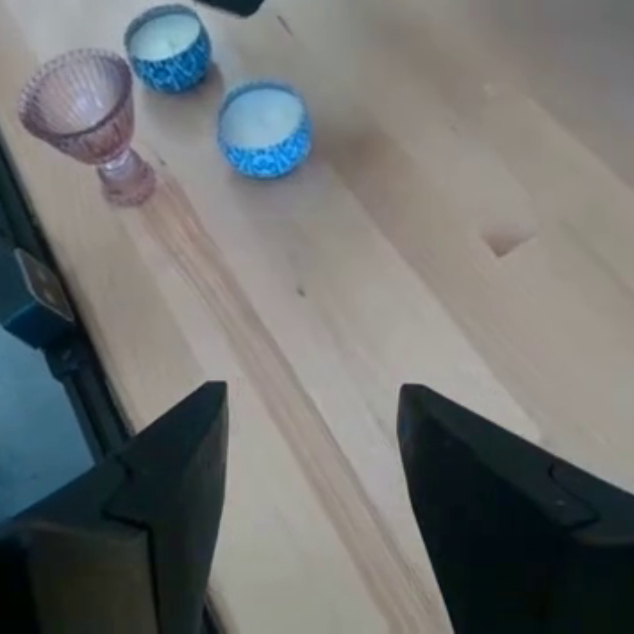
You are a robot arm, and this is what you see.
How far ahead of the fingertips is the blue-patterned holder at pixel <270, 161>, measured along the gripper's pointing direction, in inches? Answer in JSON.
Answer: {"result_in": 11.2}
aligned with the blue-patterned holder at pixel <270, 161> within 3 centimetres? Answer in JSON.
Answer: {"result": true}
